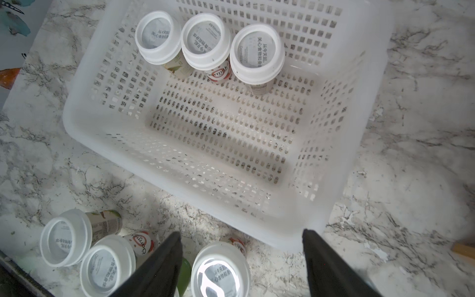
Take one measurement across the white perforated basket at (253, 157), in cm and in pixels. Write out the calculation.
Real size ≈ 35.0 cm
Edge pixels: (91, 39), (362, 134)
Apparent size = √((362 - 91)² + (134 - 39)²) = 287 px
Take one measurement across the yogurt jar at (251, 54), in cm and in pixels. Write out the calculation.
Real size ≈ 6.8 cm
Edge pixels: (231, 44), (280, 69)
Apparent size = √((280 - 231)² + (69 - 44)²) = 55 px
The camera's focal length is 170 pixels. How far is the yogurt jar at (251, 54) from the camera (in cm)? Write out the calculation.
Distance from the camera = focal length × real size / apparent size = 170 × 6.8 / 55 = 21.0 cm
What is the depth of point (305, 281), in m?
0.242
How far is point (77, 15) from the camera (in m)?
0.391
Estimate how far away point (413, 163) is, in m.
0.237
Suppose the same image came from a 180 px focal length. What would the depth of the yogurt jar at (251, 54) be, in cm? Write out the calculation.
Distance from the camera = focal length × real size / apparent size = 180 × 6.8 / 55 = 22.3 cm
